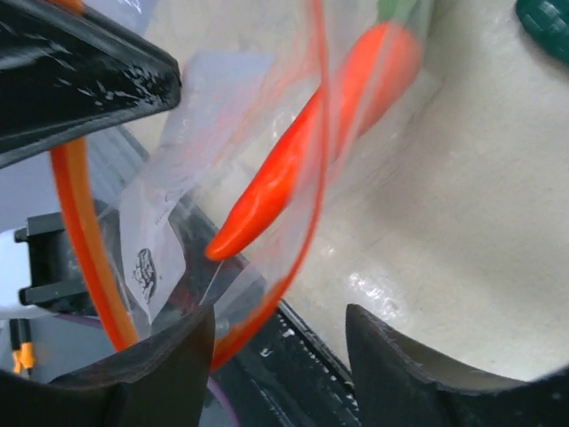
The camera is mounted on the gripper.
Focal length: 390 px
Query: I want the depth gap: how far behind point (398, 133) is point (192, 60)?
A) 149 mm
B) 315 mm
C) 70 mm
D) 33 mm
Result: A
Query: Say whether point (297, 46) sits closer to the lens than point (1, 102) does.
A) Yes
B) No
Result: B
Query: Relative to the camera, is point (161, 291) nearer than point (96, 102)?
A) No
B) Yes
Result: A
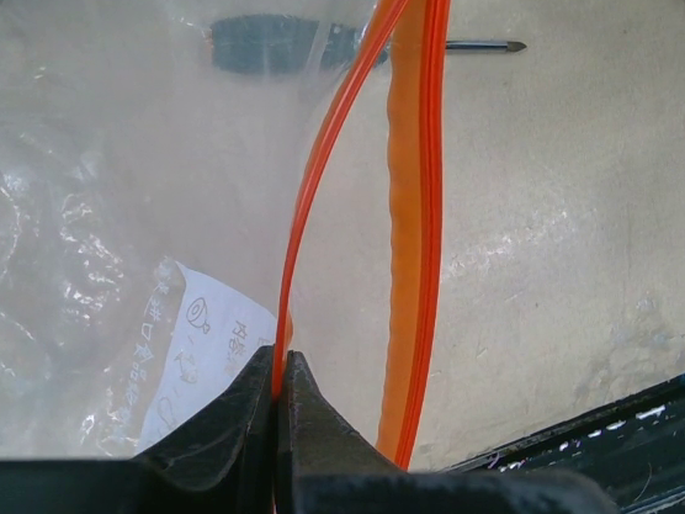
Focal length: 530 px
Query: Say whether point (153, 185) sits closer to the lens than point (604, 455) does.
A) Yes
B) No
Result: A
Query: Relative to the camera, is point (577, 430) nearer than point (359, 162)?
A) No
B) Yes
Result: A
